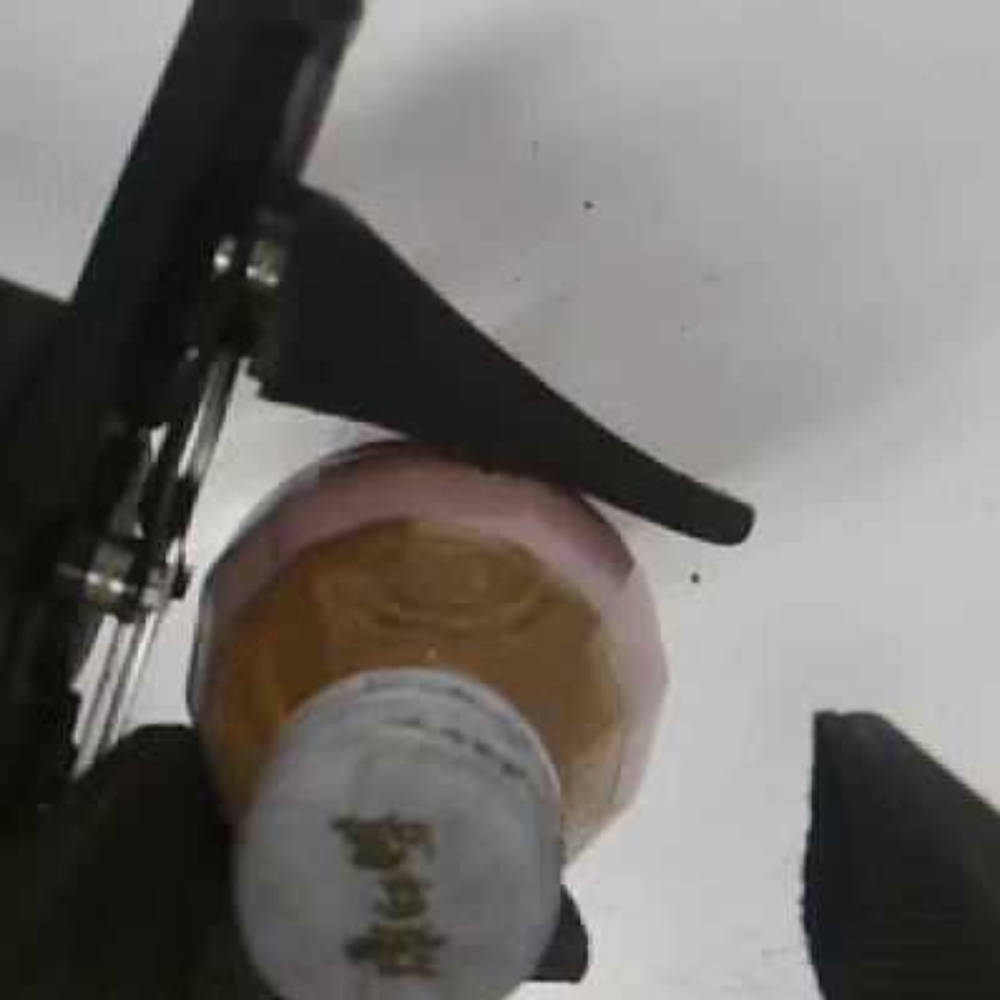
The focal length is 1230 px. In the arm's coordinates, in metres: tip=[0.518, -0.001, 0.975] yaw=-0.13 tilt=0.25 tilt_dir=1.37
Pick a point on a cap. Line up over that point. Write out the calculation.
Cap: at (398, 863)
Going straight down, the gripper lands at: (514, 815)
Offset right in the image ≈ -0.010 m
Offset up in the image ≈ 0.007 m (as if seen from straight overhead; perspective puts the point's pixel below the landing spot)
Image right, in the arm's axes = (cos(yaw), sin(yaw)) = (cos(-0.13), sin(-0.13)) = (0.992, -0.130)
Image up, in the arm's axes = (-sin(yaw), cos(yaw)) = (0.130, 0.992)
Move = offset right × image right + offset up × image up = -0.010 × (0.992, -0.130) + 0.007 × (0.130, 0.992) = (-0.009, 0.008) m
Goal = tip + move = (0.518, -0.001) + (-0.009, 0.008) = (0.509, 0.007) m
Length of the move = √((-0.009)² + 0.008²) = 0.012 m
Lined up before moving (within 0.02 m)? 0.012 < 0.02, so yes
